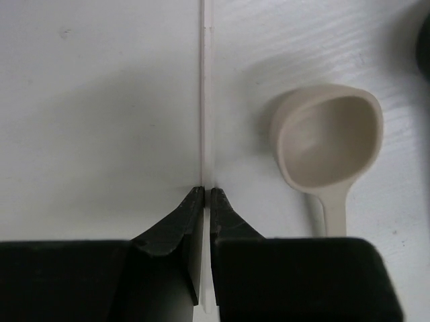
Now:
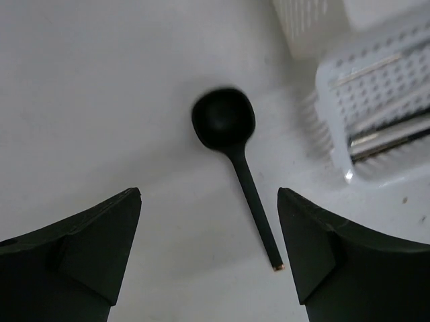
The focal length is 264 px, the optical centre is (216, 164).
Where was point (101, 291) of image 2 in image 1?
on the gripper
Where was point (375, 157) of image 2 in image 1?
out of view
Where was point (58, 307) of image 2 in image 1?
on the gripper
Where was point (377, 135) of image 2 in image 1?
out of view
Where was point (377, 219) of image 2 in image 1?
out of view
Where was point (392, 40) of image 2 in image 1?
out of view
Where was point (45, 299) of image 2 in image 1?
on the gripper
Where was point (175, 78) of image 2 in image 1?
out of view
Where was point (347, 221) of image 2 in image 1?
on the gripper
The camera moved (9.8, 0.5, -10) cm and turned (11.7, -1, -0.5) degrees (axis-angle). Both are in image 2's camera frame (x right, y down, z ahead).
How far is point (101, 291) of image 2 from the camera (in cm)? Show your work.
In image 1: it moves with the camera, so can't triangulate
Depth by eye ≈ 10.1 cm
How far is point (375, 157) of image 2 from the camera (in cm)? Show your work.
In image 1: out of view, so can't triangulate
Depth by eye ≈ 22.3 cm
